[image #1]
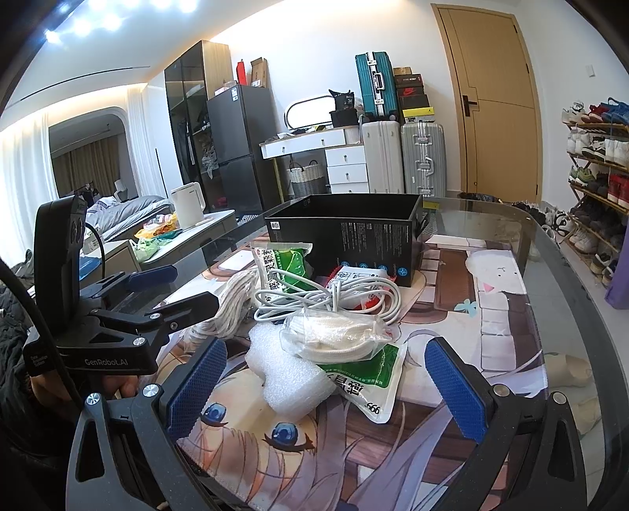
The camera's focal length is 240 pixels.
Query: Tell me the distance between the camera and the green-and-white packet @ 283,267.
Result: 0.25m, roughly.
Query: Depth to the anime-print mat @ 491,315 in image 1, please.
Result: 0.19m or so.
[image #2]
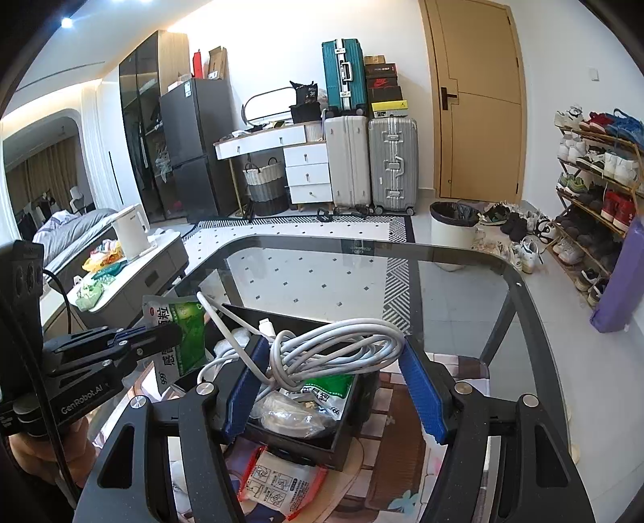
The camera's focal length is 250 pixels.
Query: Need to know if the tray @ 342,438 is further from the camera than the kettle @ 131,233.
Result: No.
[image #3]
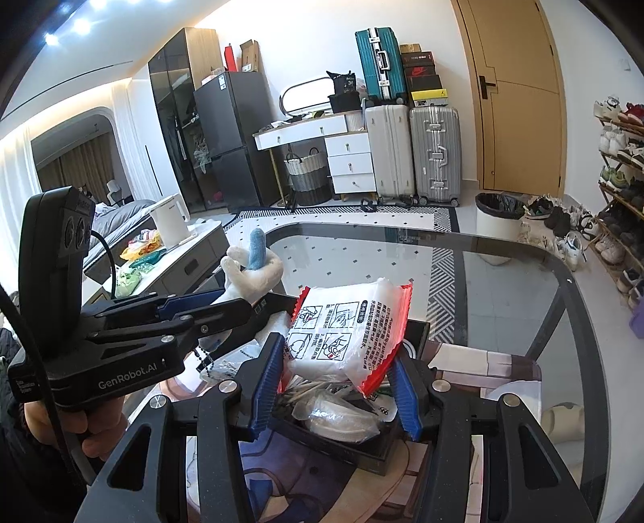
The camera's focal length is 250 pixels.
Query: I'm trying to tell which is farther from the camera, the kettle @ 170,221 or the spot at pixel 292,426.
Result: The kettle @ 170,221 is the farther one.
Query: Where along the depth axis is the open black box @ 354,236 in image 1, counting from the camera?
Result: It's roughly 0.25m from the lens.
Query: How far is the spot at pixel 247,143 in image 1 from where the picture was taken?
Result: 2.03m.
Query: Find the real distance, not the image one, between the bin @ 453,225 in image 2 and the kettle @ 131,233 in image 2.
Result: ~1.45m
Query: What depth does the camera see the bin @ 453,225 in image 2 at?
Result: I'd estimate 0.99m.
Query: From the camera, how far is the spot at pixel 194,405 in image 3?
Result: It's 0.07m away.
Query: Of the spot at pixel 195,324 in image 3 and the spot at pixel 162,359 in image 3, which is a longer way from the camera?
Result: The spot at pixel 195,324 in image 3, by depth.
